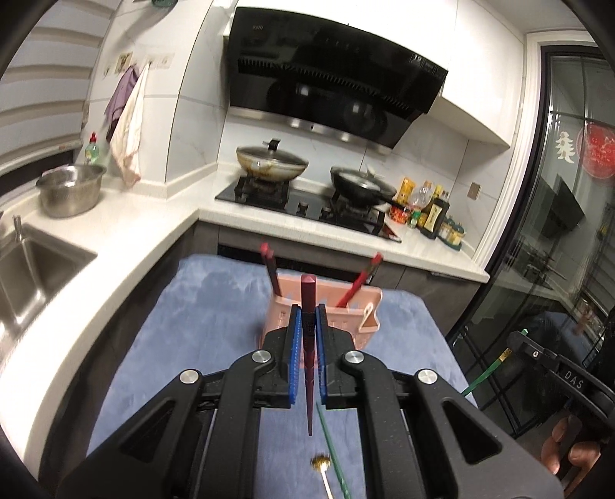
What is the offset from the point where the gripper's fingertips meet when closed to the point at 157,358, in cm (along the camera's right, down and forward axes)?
(-24.6, 14.4, 16.8)

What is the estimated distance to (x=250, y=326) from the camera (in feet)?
1.408

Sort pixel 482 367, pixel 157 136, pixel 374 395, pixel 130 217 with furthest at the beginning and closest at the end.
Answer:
pixel 482 367 > pixel 157 136 > pixel 130 217 > pixel 374 395

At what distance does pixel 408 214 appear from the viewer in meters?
1.188

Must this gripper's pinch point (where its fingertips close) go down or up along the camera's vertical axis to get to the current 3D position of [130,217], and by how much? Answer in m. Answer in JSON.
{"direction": "up", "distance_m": 0.123}

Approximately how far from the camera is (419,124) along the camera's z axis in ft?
3.708

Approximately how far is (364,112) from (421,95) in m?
0.298

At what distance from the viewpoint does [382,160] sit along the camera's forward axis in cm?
122.9

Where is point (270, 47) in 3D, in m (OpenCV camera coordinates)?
(-0.146, -0.781, 0.658)

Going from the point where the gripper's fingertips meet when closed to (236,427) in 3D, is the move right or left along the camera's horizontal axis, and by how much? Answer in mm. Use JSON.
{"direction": "left", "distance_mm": 18}

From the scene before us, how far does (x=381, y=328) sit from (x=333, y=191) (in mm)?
911

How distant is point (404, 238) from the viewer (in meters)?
1.010

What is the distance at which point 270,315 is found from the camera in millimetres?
331

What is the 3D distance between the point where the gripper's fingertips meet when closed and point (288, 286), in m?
0.239

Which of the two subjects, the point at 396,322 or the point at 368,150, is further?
the point at 368,150

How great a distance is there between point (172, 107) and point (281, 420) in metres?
0.847

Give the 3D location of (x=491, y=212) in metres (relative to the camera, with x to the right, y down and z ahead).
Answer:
(0.954, -0.191, 0.945)

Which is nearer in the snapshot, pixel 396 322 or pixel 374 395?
pixel 374 395

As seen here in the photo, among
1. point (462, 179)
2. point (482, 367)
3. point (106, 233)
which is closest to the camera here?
point (106, 233)

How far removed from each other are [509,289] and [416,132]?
1052 mm

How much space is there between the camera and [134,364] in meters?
0.270

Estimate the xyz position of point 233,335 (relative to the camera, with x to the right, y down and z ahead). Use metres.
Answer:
(-0.137, 0.158, 0.398)

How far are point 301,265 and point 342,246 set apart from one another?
0.534ft

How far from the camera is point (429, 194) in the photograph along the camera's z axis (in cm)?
122.9

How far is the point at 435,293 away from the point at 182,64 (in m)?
1.328

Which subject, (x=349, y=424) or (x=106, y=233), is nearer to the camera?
(x=349, y=424)

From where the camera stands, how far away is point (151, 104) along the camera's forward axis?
1.756 ft
